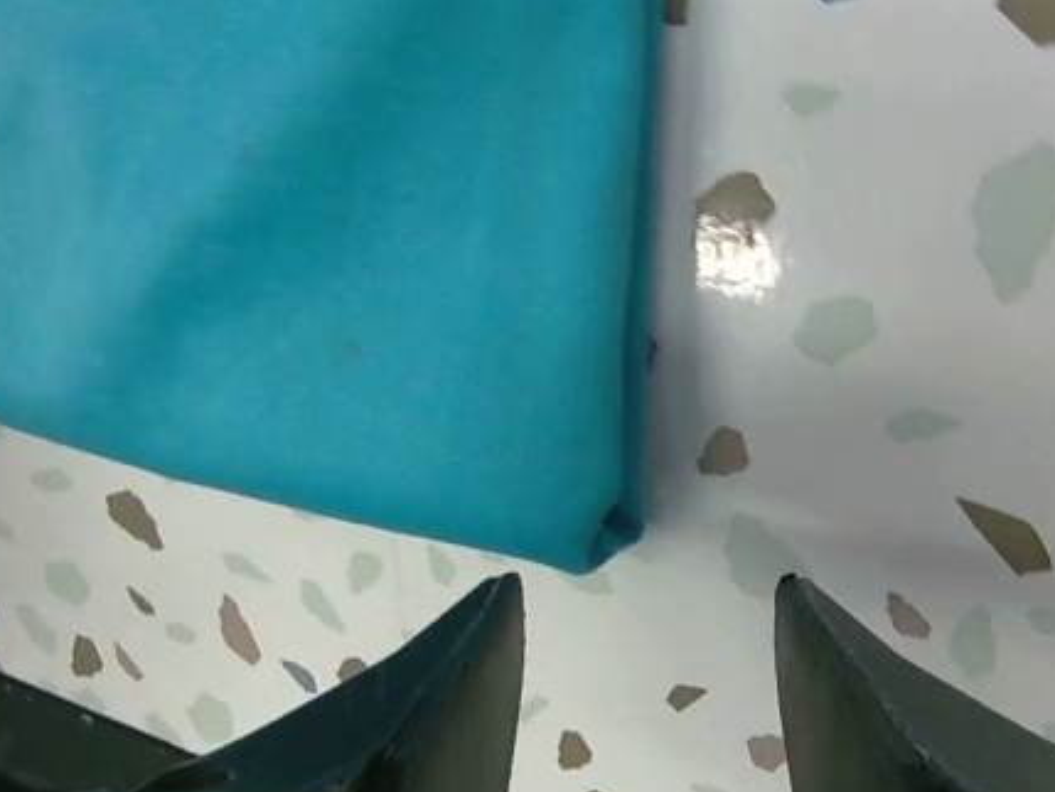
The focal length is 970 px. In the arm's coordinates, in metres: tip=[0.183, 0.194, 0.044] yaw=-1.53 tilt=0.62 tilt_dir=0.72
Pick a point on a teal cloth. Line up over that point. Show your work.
Teal cloth: pixel (252, 175)
Where the gripper would land: (730, 506)
Error right in the image ~ -0.079 m
Error up in the image ~ 0.058 m
Image right, in the arm's axes = (cos(yaw), sin(yaw)) = (cos(-1.53), sin(-1.53)) = (0.041, -0.999)
Image up, in the arm's axes = (-sin(yaw), cos(yaw)) = (0.999, 0.041)
Move = error right * image right + error up * image up = -0.079 * (0.041, -0.999) + 0.058 * (0.999, 0.041) = (0.055, 0.081) m
Goal = tip + move = (0.183, 0.194) + (0.055, 0.081) = (0.238, 0.275) m
Length of the move = sqrt(0.055**2 + 0.081**2) = 0.098 m
Lined up before moving (within 0.02 m)? 0.098 >= 0.02, so no
